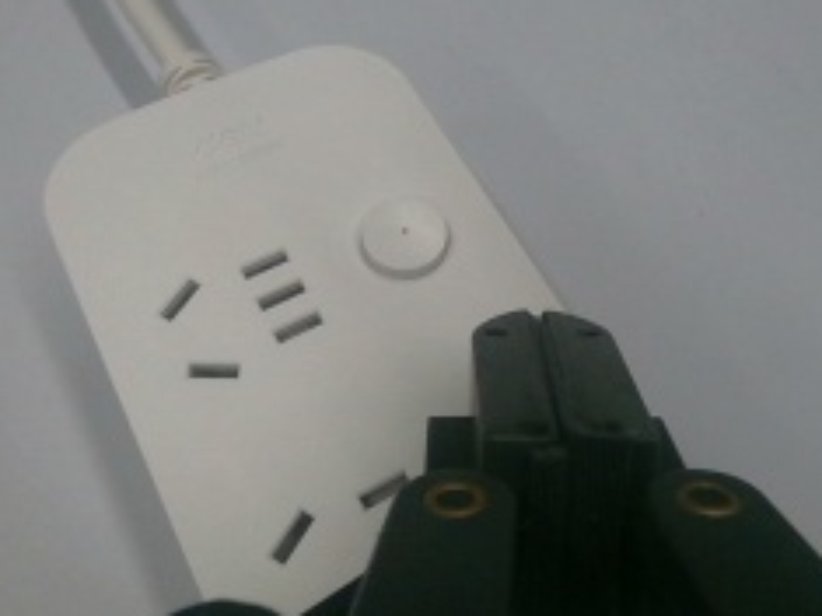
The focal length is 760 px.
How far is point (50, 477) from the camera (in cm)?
14.0
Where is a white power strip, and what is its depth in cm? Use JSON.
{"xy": [292, 250], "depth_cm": 12.6}
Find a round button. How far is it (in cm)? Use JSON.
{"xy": [407, 229], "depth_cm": 12.7}
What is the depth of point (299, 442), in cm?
11.3
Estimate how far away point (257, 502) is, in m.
0.109
